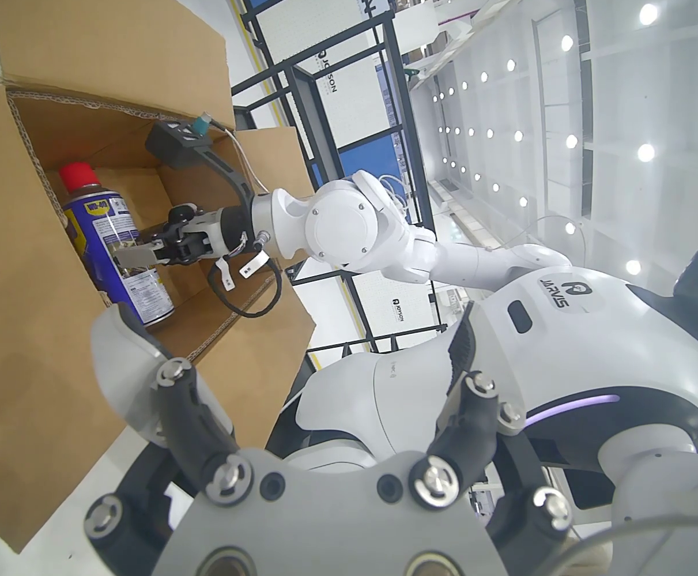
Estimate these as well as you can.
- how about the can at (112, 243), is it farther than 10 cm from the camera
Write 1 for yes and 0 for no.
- 1
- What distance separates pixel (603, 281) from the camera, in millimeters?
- 380 mm.
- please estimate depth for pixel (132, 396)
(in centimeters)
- 7.7 cm.
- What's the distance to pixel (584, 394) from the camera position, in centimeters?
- 30.8 cm.
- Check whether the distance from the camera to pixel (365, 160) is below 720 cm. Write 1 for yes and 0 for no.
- 1
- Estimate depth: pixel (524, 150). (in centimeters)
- 482.1 cm.
